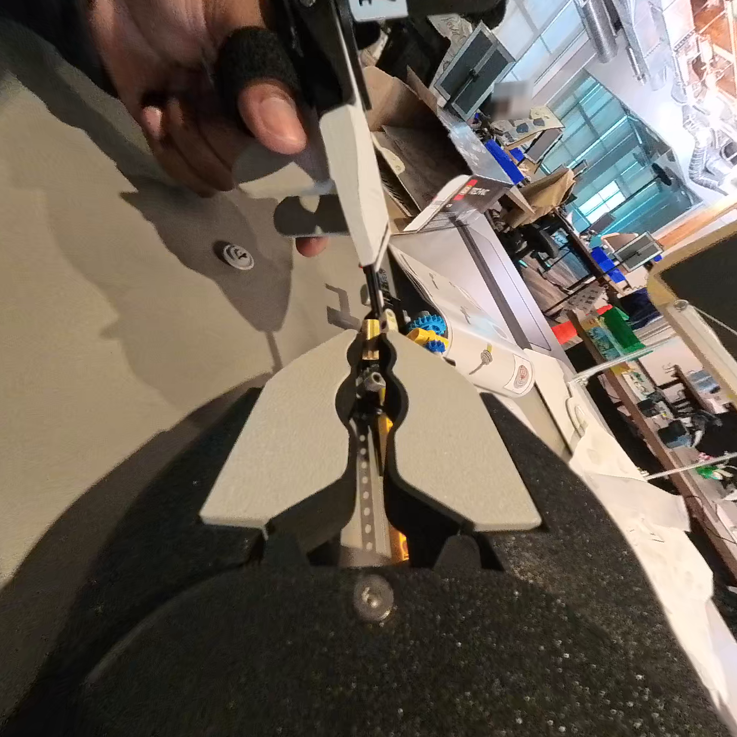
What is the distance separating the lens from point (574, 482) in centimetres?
7.2

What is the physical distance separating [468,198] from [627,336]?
1.529 metres

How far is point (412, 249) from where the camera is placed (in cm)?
39.7

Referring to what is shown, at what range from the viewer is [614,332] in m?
1.607

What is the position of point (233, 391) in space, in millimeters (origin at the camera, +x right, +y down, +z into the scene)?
(-65, 10, 168)

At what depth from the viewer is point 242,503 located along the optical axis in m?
0.067

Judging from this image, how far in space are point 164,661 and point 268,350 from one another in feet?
0.521

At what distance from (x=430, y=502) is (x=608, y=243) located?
4.963 m

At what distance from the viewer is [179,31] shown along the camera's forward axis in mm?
141

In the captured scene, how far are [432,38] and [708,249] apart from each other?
207.0cm

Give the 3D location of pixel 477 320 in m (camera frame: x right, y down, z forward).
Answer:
(0.103, -0.047, 0.325)

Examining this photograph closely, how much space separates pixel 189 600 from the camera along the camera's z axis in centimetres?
5.1

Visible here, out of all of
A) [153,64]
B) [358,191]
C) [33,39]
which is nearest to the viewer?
[358,191]

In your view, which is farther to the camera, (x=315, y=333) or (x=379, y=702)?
(x=315, y=333)

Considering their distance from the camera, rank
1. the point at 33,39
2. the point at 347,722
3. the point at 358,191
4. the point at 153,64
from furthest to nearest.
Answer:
1. the point at 33,39
2. the point at 153,64
3. the point at 358,191
4. the point at 347,722

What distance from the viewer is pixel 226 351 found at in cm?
17.6

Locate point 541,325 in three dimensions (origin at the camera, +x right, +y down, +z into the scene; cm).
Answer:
(29.4, -7.6, 58.4)

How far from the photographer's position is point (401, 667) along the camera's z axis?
0.045 m

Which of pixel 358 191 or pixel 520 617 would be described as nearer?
pixel 520 617

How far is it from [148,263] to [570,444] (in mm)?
423

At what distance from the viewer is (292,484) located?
7.1cm

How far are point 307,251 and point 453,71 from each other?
2042mm

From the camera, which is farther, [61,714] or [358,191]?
[358,191]
